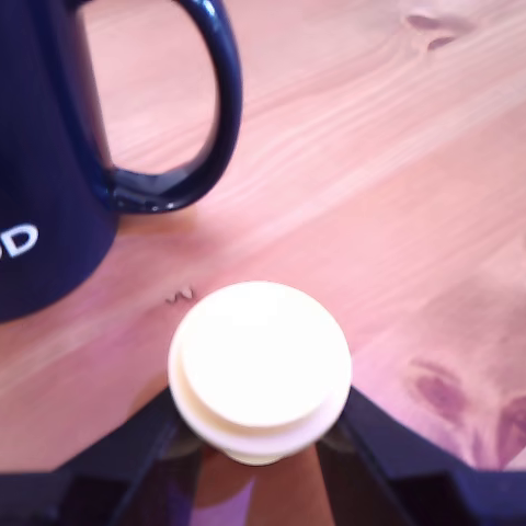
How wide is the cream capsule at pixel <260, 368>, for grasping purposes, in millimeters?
37 millimeters
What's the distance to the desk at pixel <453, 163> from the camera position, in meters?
0.192 meters
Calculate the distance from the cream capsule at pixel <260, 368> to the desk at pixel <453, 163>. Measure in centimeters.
13.7 centimeters
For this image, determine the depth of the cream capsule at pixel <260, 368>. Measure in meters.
0.098 meters
